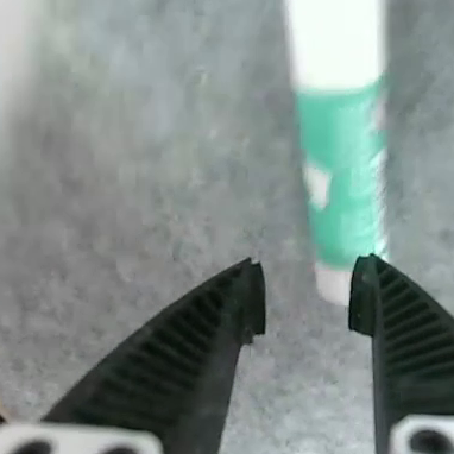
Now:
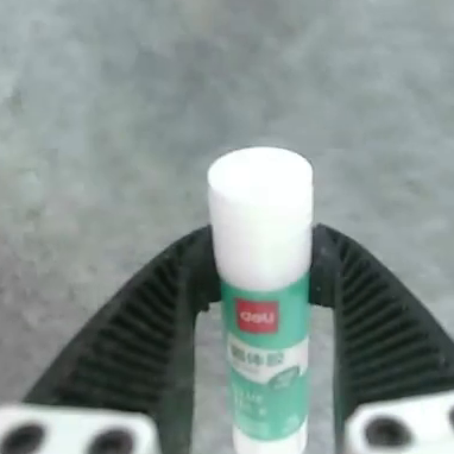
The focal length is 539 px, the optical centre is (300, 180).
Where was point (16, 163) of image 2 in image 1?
[142, 88]
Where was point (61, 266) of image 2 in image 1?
[173, 222]
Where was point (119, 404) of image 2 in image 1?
on the gripper
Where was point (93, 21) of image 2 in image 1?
out of view
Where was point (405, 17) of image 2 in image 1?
out of view
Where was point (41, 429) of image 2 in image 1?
on the gripper
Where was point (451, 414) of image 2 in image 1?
on the gripper
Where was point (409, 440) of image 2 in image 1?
on the gripper
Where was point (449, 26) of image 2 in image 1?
out of view
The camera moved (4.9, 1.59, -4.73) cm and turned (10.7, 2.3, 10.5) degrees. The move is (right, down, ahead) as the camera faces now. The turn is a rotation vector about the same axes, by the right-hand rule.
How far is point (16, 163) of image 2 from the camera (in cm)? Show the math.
In image 1: (142, 88)
Lens distortion: small
With the camera's turn undone = (142, 88) rotated by (-10.7, -2.3, -10.5) degrees = (115, 221)
Shift in x = 115 - 16 = 99 px
Pixels from centre = 115 - 300 = -185 px
Depth = (focal length × move right - pixels from centre × move ahead) / shift = (539 × 4.9 - (-185) × (-4.73)) / 99 = (2641.1 - 875.05) / 99 = 1766.05 / 99 = 17.8 cm
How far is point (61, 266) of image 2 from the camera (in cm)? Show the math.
In image 1: (173, 222)
Lens distortion: small
With the camera's turn undone = (173, 222) rotated by (-10.7, -2.3, -10.5) degrees = (165, 352)
Shift in x = 165 - 61 = 104 px
Pixels from centre = 165 - 300 = -135 px
Depth = (focal length × move right - pixels from centre × move ahead) / shift = (539 × 4.9 - (-135) × (-4.73)) / 104 = (2641.1 - 638.55) / 104 = 2002.55 / 104 = 19.3 cm
